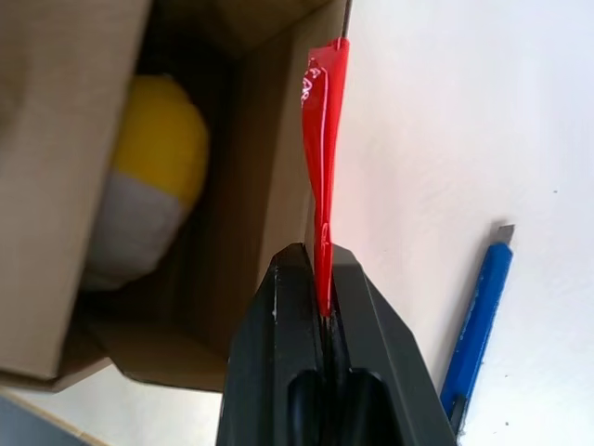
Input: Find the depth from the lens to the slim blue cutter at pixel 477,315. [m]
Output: 0.189 metres.
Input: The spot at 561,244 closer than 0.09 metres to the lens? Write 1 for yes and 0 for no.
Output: 0
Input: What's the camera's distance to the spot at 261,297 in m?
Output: 0.068 metres.
